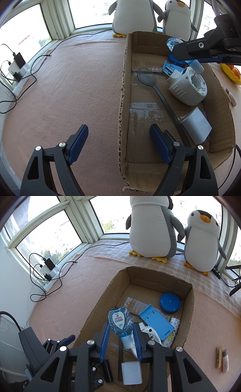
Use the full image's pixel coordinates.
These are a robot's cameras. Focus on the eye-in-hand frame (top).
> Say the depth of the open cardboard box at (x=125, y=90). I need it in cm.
9.3 cm
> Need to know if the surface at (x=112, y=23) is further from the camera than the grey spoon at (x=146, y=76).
yes
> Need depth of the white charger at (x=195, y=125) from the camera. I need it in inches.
3.5 in
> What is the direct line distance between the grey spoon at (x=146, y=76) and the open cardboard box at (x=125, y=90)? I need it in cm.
9.6 cm
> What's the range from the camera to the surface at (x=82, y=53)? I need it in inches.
9.8 in
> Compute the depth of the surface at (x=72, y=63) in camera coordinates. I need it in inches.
8.8 in
